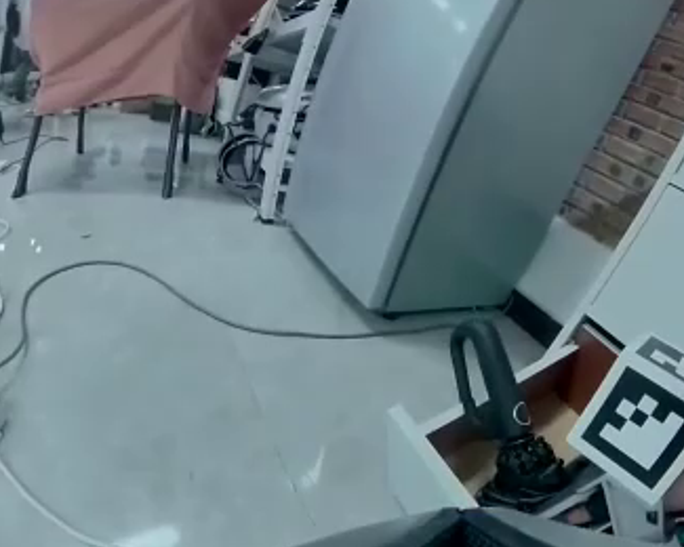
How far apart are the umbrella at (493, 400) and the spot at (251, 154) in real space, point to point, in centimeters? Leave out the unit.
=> 115.8
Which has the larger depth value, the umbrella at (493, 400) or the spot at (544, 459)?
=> umbrella at (493, 400)
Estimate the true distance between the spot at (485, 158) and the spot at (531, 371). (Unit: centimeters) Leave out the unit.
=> 42.4
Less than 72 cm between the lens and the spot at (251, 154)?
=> No.
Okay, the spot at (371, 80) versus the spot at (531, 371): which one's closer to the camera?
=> spot at (531, 371)
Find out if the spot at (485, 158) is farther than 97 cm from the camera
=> No.
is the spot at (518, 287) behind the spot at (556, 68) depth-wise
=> Yes.
